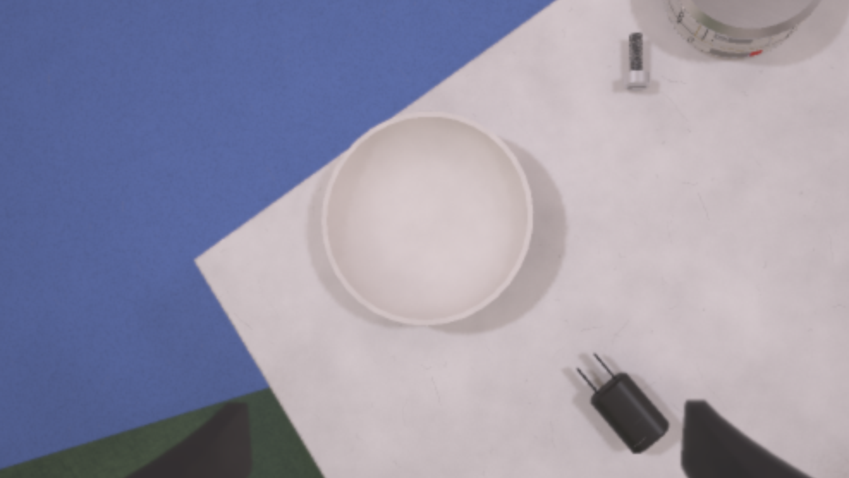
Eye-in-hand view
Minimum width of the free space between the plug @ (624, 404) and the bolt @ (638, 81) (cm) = 15.5
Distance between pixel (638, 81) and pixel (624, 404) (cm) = 18.2
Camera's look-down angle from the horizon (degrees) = 76
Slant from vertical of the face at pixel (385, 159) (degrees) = 47
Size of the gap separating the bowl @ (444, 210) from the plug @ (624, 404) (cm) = 6.1
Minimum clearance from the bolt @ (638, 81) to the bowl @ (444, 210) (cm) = 8.0
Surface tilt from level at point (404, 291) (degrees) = 40
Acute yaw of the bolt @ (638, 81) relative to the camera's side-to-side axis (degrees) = 89
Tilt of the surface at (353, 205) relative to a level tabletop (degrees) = 45
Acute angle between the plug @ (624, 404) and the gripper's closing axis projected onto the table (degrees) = 50
